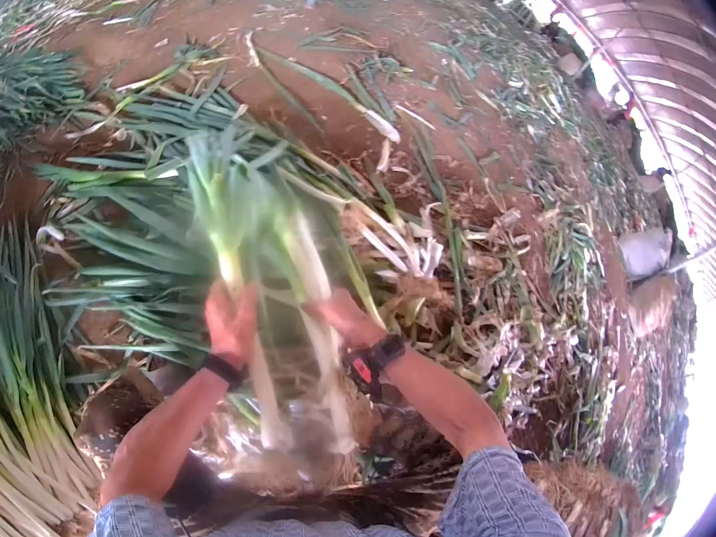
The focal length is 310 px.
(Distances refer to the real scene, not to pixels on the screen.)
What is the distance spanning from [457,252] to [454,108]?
2.921 feet

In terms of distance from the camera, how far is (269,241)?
0.585 m

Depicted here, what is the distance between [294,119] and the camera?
1005 mm

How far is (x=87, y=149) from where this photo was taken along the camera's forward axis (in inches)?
25.95

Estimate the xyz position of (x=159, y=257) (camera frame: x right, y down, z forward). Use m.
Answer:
(-0.506, -0.027, 0.679)

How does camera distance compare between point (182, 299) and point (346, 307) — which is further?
point (182, 299)

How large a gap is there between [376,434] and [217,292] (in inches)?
20.26

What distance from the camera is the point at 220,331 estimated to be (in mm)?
365

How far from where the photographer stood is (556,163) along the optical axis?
1.840 m

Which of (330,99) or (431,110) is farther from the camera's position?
(431,110)

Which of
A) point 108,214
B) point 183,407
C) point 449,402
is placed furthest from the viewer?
point 108,214

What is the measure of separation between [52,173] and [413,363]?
1140 millimetres

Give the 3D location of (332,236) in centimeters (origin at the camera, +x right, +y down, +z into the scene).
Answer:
(-6.8, -8.5, 82.8)

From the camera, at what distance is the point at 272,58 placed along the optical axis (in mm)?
1061

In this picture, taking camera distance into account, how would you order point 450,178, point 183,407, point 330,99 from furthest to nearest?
point 450,178 → point 330,99 → point 183,407

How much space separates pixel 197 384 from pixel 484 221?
3.970 ft

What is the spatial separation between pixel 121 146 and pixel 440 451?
120.1 centimetres

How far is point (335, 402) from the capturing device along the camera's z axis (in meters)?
0.410

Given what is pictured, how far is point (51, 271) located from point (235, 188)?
2.177 feet

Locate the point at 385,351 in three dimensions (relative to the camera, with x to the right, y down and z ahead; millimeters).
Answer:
(42, 119, 438)

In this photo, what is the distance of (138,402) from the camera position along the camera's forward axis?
0.298 m

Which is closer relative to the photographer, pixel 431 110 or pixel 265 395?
pixel 265 395

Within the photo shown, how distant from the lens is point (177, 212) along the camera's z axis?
0.728 meters
